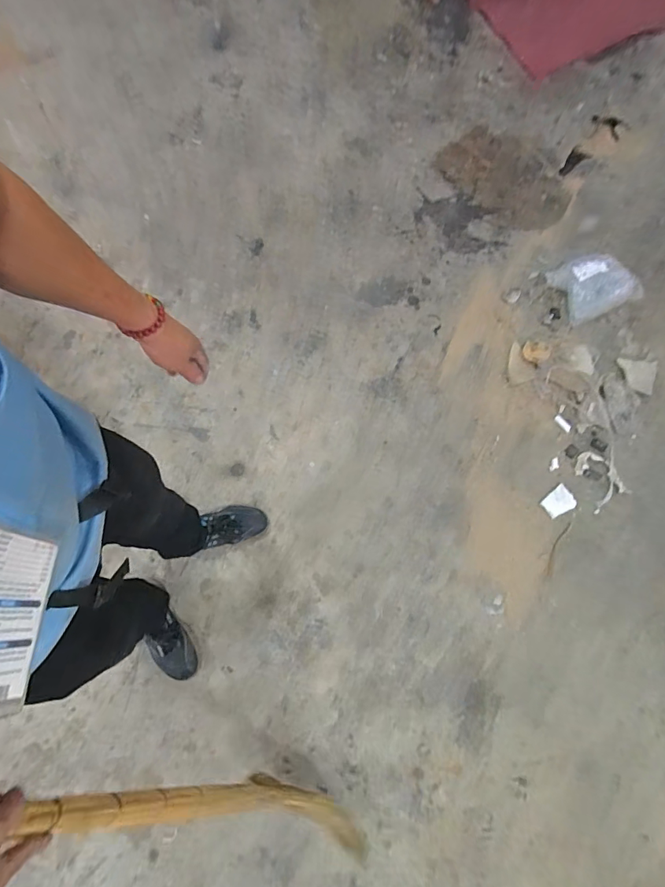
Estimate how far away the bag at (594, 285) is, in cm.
130.8
